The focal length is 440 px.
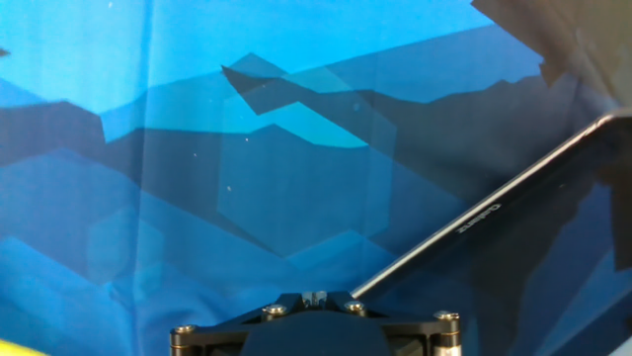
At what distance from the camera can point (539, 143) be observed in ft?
1.537

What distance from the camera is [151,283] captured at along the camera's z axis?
40.0 centimetres

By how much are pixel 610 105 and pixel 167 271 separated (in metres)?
0.486

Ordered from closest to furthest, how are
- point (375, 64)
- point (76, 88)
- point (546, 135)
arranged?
1. point (76, 88)
2. point (375, 64)
3. point (546, 135)

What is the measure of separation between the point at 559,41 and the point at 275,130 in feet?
1.023

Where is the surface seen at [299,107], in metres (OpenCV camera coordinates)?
(-0.019, -0.073, 0.420)

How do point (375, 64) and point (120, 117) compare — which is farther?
point (375, 64)

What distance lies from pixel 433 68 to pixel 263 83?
0.553ft

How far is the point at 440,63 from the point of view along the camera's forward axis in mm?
444

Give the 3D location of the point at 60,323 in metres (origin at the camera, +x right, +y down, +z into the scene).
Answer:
(-0.227, 0.122, 0.392)

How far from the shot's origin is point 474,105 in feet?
1.486

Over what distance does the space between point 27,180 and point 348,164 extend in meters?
0.282

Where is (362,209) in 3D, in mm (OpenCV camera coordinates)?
(42, 24, 437)

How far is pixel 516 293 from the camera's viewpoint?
1.515 feet

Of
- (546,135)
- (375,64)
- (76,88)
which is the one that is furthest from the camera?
(546,135)

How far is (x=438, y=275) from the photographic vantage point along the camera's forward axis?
441 mm

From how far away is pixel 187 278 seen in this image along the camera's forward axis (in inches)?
16.01

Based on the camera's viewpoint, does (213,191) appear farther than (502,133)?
No

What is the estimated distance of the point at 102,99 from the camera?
1.270 ft

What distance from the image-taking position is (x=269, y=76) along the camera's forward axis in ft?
1.356

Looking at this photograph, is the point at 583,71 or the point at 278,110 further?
the point at 583,71

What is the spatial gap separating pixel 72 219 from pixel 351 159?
255 millimetres

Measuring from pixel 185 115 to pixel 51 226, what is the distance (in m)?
0.149
